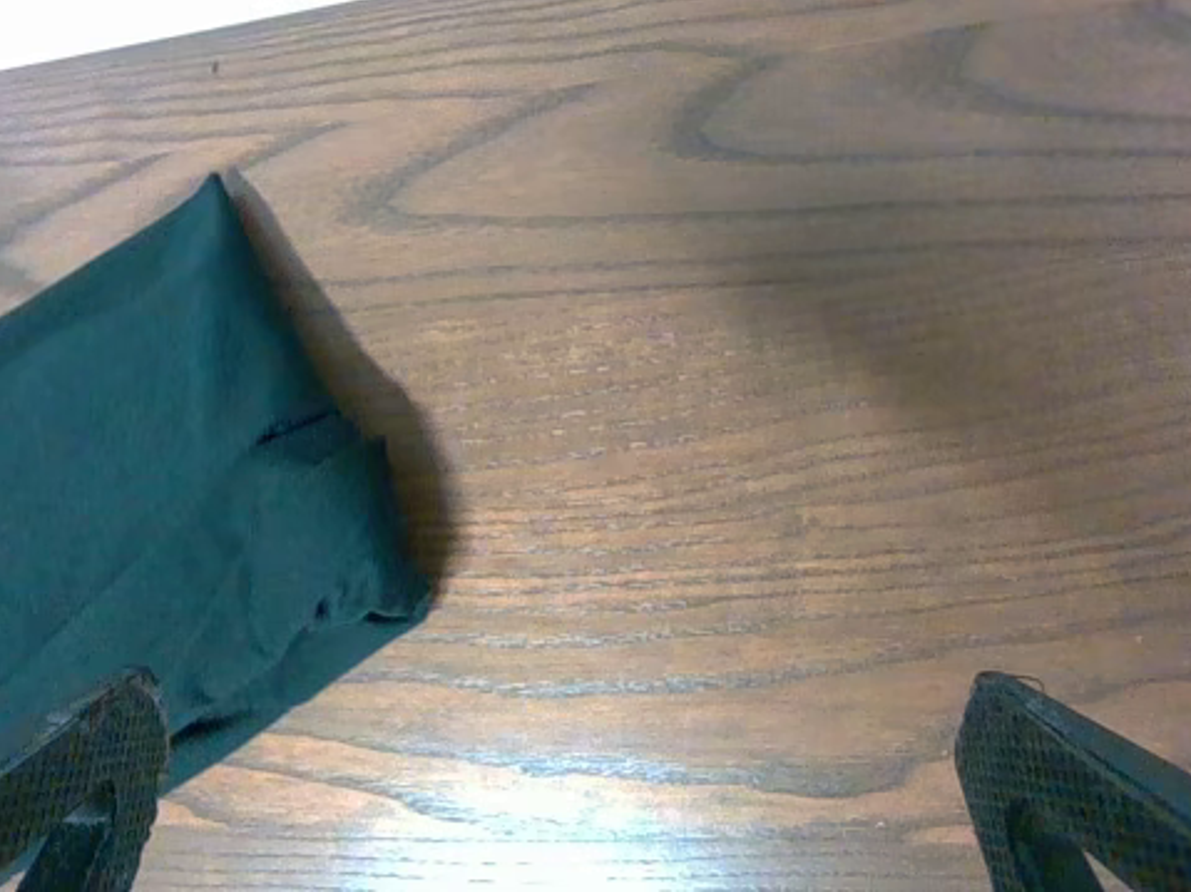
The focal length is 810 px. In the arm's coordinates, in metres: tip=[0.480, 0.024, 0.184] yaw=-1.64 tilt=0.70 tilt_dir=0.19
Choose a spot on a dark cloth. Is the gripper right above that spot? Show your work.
Dark cloth: at (115, 505)
Going straight down, the gripper lands at: (681, 674)
Gap right in the image ≈ -0.223 m
Gap up in the image ≈ 0.064 m
Image right, in the arm's axes = (cos(yaw), sin(yaw)) = (cos(-1.64), sin(-1.64)) = (-0.069, -0.998)
Image up, in the arm's axes = (-sin(yaw), cos(yaw)) = (0.998, -0.069)
Move = gap right × image right + gap up × image up = -0.223 × (-0.069, -0.998) + 0.064 × (0.998, -0.069) = (0.079, 0.218) m
Target = tip + move = (0.480, 0.024) + (0.079, 0.218) = (0.559, 0.242) m
Distance to move = √(0.079² + 0.218²) = 0.232 m
Lined up (within 0.02 m)? 0.232 ≥ 0.02, so no
